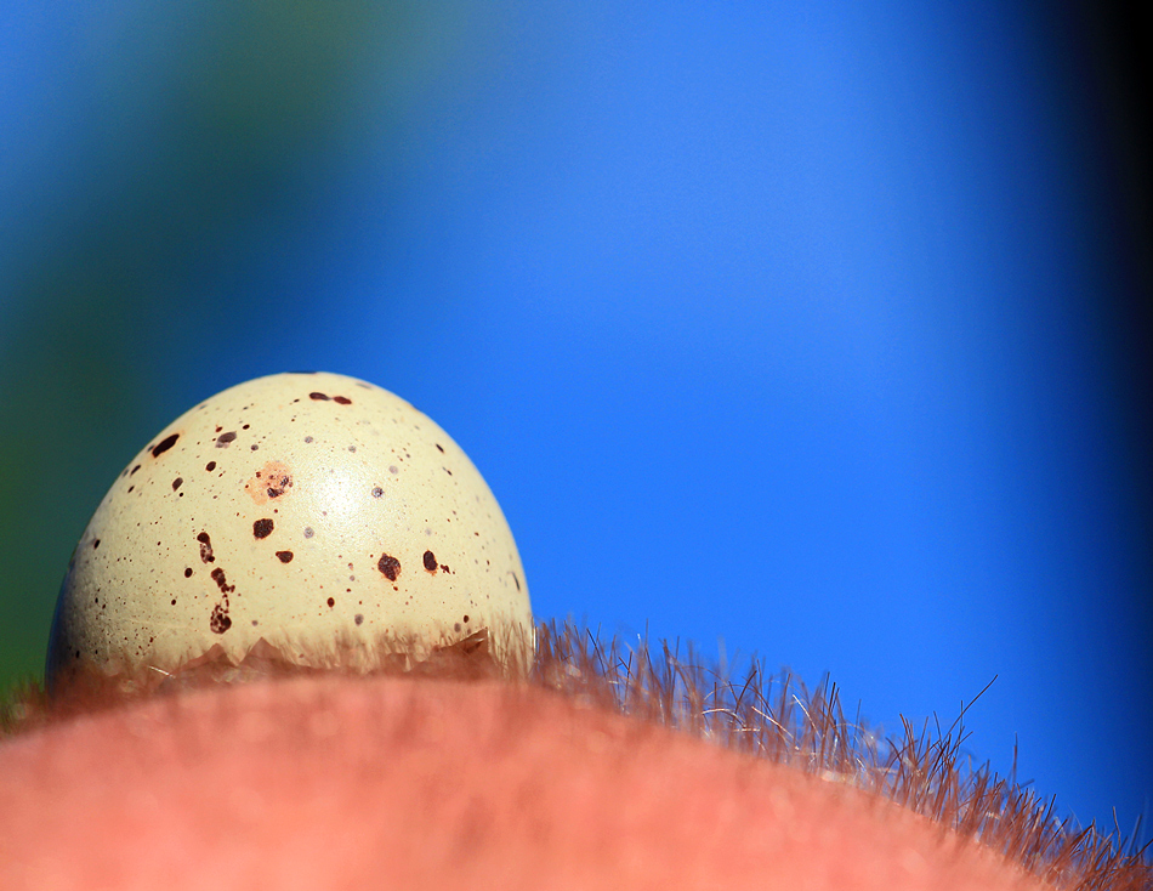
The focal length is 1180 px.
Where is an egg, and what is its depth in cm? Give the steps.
Pixel: (289, 540)
Edges: (67, 573), (504, 518)
Apparent size = √((504 - 67)² + (573 - 518)²) = 440 px
True size ≈ 2.3 cm
Distance from the camera = focal length · true size / apparent size = 1180 · 2.3 / 440 = 6.2 cm
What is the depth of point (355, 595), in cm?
6.0
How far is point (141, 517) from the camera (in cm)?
6.2
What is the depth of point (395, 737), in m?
0.039
